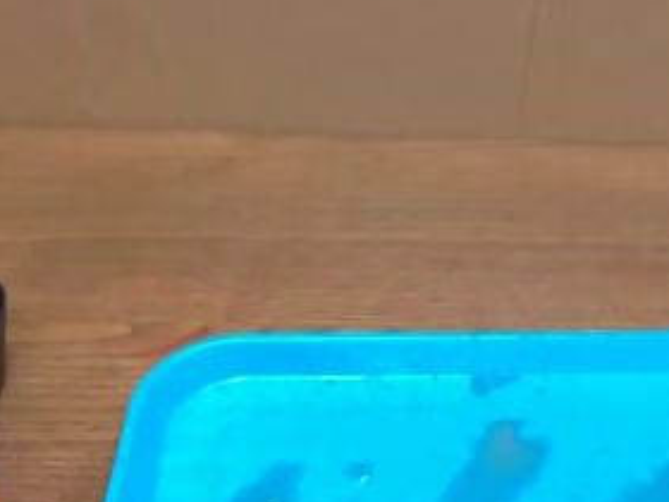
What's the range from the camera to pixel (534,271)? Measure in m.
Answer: ~0.450 metres
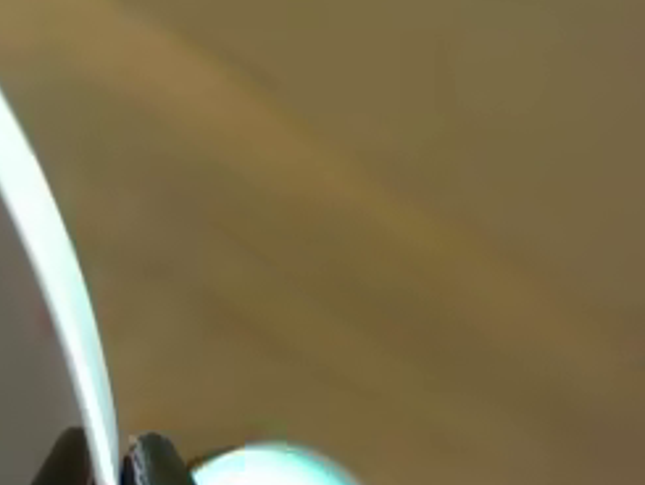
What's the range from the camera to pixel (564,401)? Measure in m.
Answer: ~0.719 metres
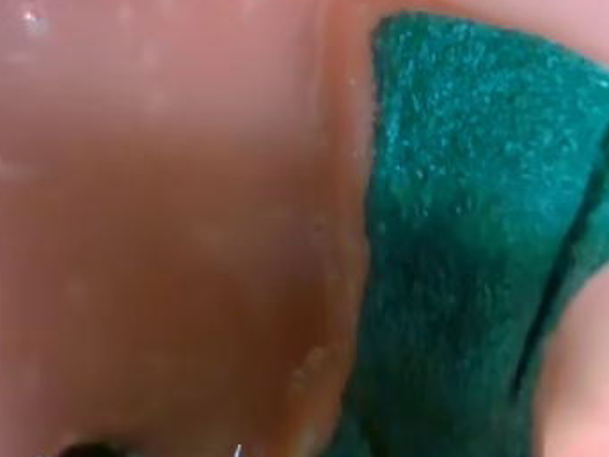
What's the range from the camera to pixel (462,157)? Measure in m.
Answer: ~0.083 metres
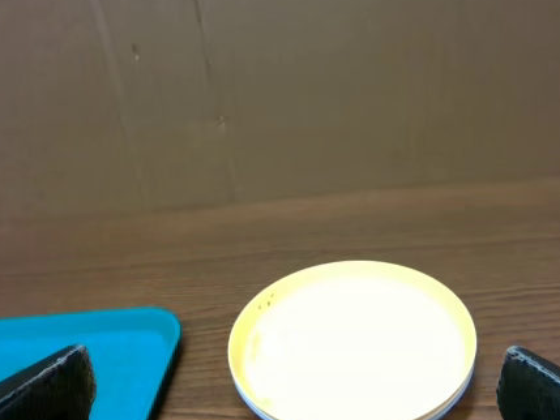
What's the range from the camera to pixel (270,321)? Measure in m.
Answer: ~0.365 metres
